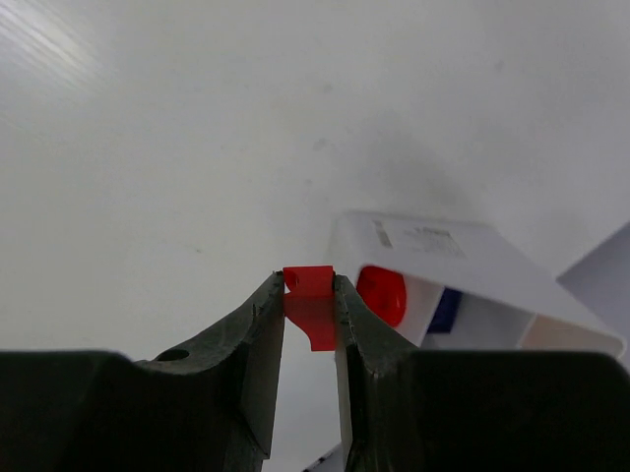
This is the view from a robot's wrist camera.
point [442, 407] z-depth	3.1 centimetres
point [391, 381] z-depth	4.0 centimetres
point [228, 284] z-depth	31.4 centimetres
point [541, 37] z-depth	25.5 centimetres
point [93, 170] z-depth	25.2 centimetres
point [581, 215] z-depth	33.8 centimetres
